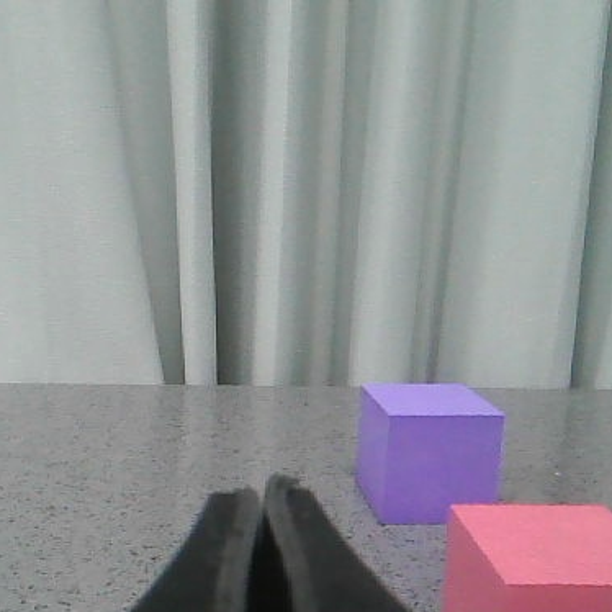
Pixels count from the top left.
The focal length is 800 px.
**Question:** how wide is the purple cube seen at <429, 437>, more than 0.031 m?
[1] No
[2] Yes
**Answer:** [2]

